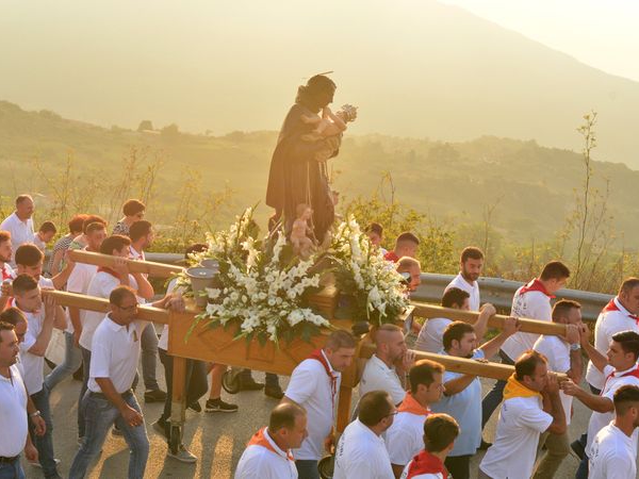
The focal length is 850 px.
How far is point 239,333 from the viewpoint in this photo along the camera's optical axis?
710cm

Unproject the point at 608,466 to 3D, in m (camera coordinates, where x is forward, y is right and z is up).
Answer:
(5.70, 1.93, -1.52)

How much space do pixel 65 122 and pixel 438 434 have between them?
49769 millimetres

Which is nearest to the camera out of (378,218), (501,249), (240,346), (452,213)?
(240,346)

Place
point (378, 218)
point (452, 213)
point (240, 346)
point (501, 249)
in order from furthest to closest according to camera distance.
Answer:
point (452, 213) → point (501, 249) → point (378, 218) → point (240, 346)

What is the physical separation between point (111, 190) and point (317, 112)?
36.0 feet

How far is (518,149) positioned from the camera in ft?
205

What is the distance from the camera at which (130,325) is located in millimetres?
6952

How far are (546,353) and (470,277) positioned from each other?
1.64 m

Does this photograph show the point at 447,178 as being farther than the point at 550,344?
Yes

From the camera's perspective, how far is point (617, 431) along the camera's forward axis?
5.86 m

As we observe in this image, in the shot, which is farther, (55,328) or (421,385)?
(55,328)

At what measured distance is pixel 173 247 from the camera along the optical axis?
14616 mm

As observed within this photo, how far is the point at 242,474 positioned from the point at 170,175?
144ft

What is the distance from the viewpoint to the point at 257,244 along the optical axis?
7519 mm

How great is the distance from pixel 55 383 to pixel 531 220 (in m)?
46.8

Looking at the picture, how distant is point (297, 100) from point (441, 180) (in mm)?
44505

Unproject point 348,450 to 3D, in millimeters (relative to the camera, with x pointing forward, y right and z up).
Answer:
(5402, 186, -1340)

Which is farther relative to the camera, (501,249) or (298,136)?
(501,249)

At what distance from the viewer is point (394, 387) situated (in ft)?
21.5

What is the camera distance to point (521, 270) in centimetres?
1428

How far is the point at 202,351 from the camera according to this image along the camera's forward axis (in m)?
7.32

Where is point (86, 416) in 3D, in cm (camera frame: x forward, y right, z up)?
(676, -185, -141)
